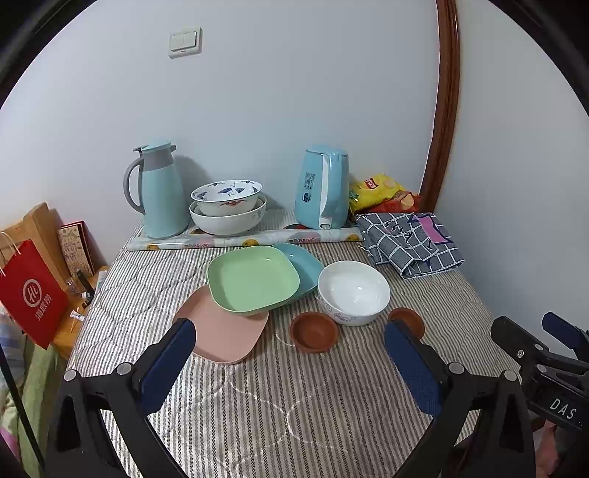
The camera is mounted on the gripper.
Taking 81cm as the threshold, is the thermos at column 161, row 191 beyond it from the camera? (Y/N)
N.
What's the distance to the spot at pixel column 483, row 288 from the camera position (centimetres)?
49.5cm from the camera.
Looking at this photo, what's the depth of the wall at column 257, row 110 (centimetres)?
That's 51.1cm.
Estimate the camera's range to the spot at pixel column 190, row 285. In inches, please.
Estimated at 16.4in.
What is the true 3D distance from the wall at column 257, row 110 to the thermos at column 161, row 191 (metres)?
It comes to 0.327m.
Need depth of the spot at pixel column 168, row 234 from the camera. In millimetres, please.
It's roughly 527mm from the lens.
